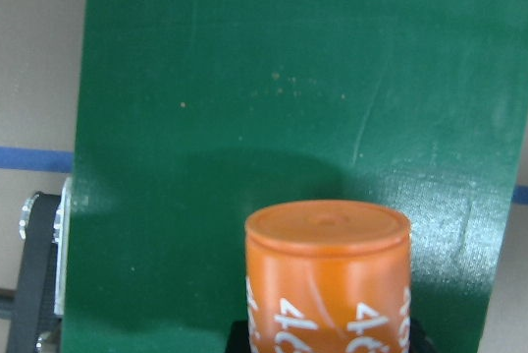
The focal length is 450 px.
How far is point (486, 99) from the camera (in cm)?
15.5
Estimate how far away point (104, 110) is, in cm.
14.4
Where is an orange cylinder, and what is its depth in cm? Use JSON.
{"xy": [328, 262], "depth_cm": 11.2}
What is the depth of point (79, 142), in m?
0.144
